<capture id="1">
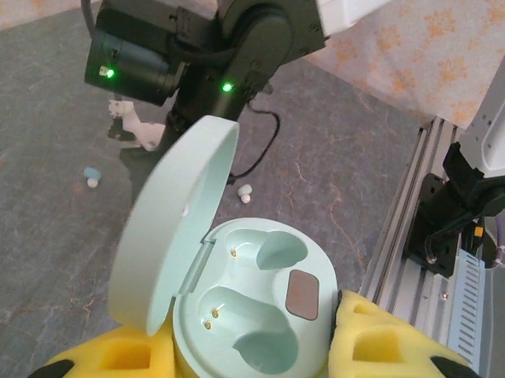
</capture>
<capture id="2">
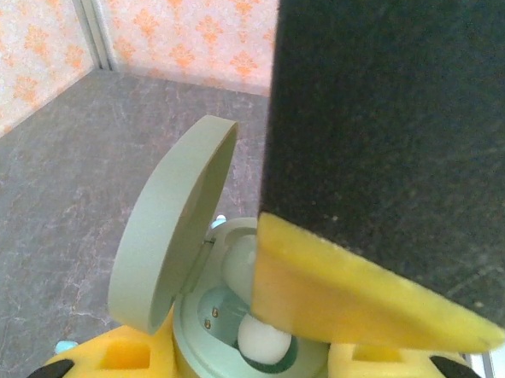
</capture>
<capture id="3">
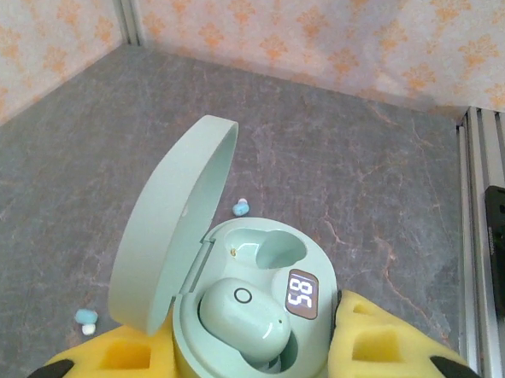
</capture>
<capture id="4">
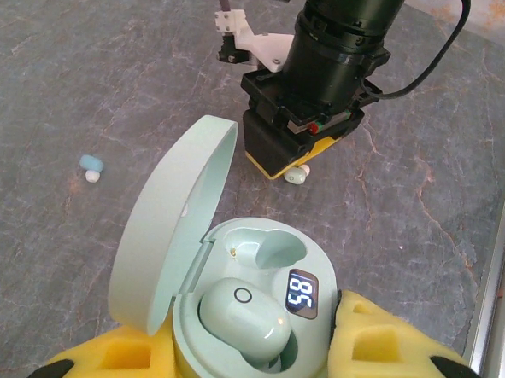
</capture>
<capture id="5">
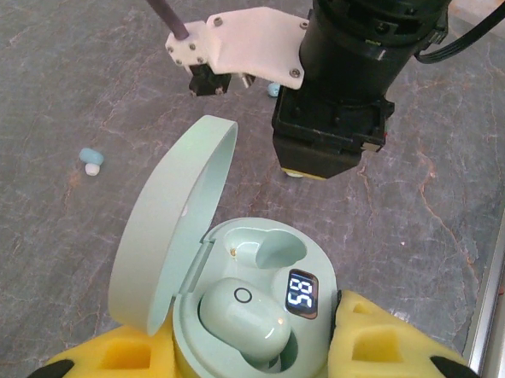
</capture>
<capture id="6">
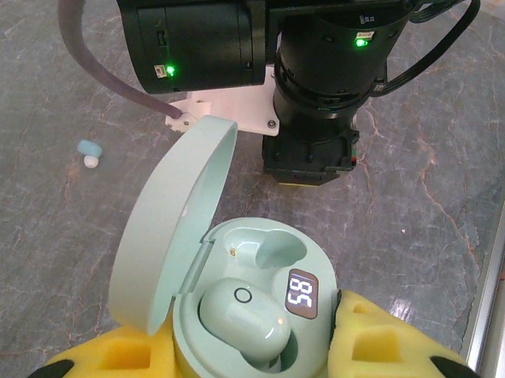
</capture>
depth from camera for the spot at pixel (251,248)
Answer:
4.0 inches
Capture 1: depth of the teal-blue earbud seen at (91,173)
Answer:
16.2 inches
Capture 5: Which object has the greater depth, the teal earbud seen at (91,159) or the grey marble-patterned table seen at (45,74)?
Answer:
the grey marble-patterned table
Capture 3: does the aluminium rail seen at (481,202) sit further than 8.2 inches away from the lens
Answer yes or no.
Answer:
yes
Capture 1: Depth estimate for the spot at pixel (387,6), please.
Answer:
26.3 inches
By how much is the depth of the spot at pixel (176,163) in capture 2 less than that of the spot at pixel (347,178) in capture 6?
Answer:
10.5 inches
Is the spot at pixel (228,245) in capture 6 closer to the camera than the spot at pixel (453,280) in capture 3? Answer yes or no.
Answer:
yes
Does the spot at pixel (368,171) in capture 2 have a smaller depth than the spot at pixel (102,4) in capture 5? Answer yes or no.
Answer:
yes
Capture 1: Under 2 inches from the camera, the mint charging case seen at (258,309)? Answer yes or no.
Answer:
no
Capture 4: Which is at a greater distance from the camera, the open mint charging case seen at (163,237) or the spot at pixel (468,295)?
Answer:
the spot at pixel (468,295)
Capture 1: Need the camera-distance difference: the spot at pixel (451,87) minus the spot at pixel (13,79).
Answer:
7.8 inches
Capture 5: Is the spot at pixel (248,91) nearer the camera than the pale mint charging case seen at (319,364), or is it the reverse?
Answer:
the pale mint charging case seen at (319,364)
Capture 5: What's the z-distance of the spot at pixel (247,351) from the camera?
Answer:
2.7 inches
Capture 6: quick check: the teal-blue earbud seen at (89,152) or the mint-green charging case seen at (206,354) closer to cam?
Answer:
the mint-green charging case
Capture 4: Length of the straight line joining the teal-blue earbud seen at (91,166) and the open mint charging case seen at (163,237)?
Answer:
10.9 inches
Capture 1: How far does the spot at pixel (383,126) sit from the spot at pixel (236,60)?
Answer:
20.3 inches
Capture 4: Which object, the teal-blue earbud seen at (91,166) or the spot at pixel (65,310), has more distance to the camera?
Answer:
the teal-blue earbud seen at (91,166)
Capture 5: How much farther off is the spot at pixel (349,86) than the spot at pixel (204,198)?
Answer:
3.2 inches
